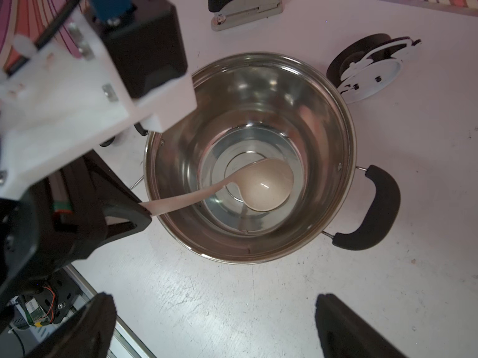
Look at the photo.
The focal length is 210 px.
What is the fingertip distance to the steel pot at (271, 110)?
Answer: 12.2 in
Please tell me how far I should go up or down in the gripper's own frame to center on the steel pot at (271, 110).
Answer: up: 1.6 in
